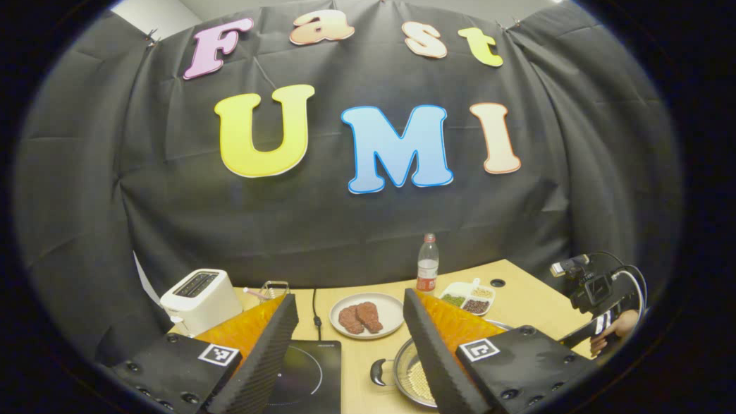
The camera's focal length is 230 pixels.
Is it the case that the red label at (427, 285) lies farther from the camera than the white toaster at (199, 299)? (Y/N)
Y

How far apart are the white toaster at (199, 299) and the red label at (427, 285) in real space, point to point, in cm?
The red label at (427, 285) lies at a distance from the white toaster at (199, 299) of about 62.6 centimetres.

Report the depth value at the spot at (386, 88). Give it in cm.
From the lens, the spot at (386, 88) is about 67.3 centimetres away.

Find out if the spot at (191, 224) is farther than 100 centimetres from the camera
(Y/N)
N

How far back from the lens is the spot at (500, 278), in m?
From where the picture was taken, the spot at (500, 278) is about 0.640 metres away.

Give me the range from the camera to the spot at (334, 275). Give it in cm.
The camera sees the spot at (334, 275) at a depth of 74.4 centimetres.

